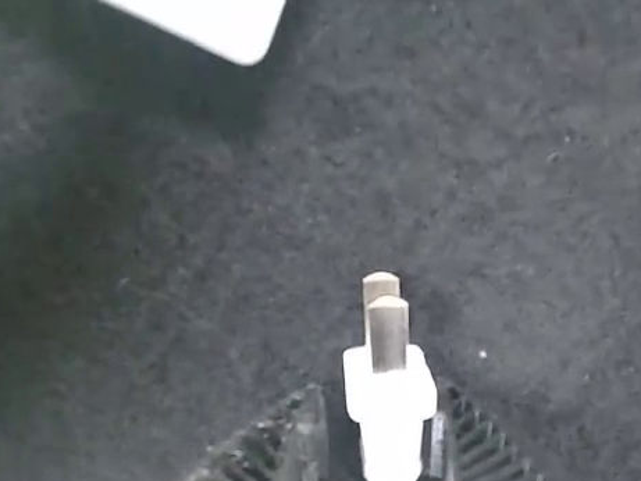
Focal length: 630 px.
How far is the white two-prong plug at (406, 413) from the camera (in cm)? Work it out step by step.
True size ~ 1.4 cm
Edges: (357, 423), (437, 408)
Apparent size = sqrt((437 - 357)**2 + (423 - 408)**2) = 81 px
Distance = focal length * true size / apparent size = 630 * 1.4 / 81 = 10.9 cm
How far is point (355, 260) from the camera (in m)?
0.12
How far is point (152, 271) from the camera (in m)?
0.12
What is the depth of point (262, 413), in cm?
12.4
